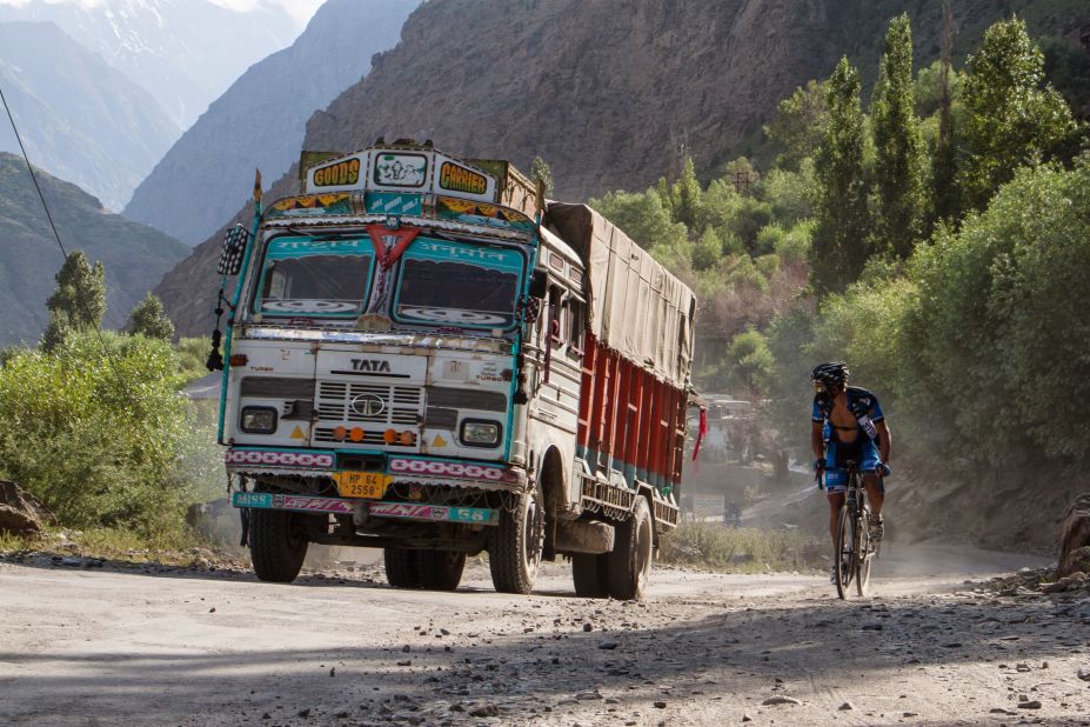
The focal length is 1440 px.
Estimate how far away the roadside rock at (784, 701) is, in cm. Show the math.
Edges: (761, 702), (800, 701)
Actual size ~ 18.6 cm
Apparent size = sqrt((800 - 761)**2 + (702 - 701)**2) = 39 px
Distance from the camera = focal length * actual size / apparent size = 1440 * 18.6 / 39 = 686.8 cm
